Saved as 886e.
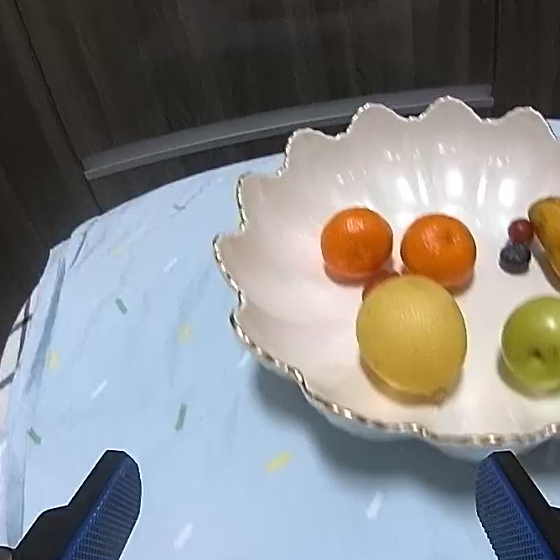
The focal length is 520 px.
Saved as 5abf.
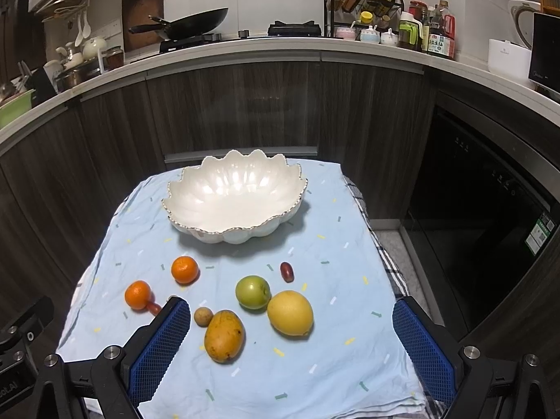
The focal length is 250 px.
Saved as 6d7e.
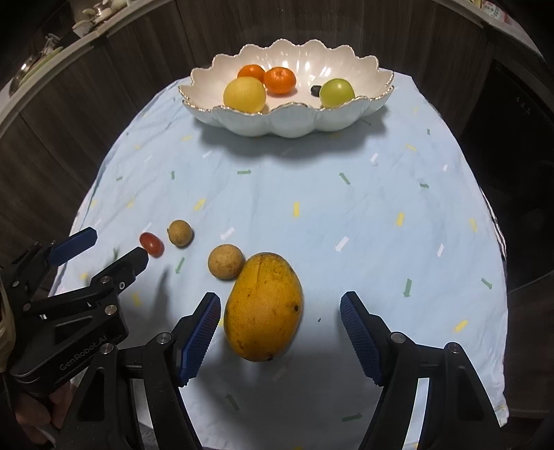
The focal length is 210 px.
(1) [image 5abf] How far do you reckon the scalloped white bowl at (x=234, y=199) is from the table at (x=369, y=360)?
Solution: 16.1 inches.
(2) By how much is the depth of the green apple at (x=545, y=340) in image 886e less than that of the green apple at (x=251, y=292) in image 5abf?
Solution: 3.4 inches.
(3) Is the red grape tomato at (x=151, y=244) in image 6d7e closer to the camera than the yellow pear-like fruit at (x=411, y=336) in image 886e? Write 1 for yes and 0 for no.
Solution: 1
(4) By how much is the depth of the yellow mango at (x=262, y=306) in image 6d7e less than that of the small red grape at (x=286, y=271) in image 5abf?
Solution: 10.2 inches.
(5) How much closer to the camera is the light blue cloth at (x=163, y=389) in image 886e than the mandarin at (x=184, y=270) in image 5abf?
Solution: 2.6 inches.
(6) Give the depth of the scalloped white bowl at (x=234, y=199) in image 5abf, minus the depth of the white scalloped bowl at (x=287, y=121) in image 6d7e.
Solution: 14.5 inches.
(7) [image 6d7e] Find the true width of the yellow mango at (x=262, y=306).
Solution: 1.8 inches.
